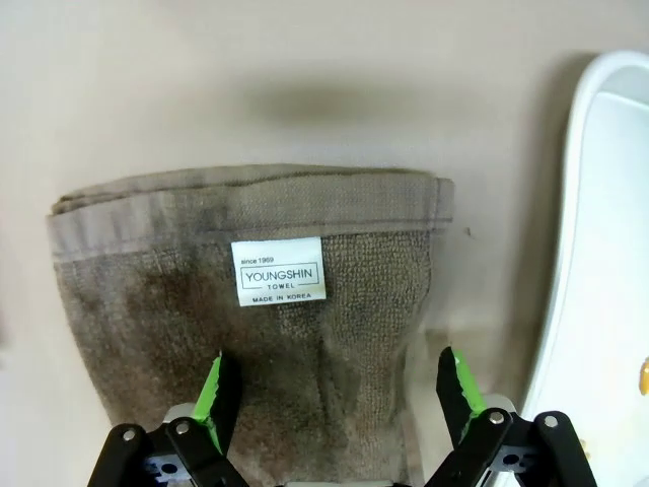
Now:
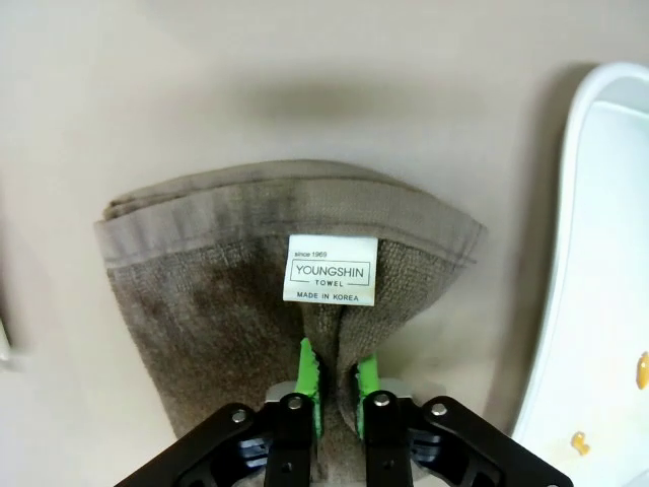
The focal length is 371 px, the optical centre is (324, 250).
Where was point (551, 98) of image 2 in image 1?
[551, 91]
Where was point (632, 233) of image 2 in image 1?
[637, 234]
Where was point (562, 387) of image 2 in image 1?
[564, 395]
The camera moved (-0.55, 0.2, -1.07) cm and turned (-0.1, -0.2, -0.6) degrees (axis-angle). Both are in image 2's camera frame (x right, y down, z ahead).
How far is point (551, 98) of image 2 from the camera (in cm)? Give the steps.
Same point in image 1: (551, 91)
Lens distortion: too large to triangulate
Estimated depth: about 13.6 cm
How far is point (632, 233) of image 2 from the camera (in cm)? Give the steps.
Same point in image 1: (637, 234)
Lens distortion: too large to triangulate
Estimated depth: about 15.2 cm
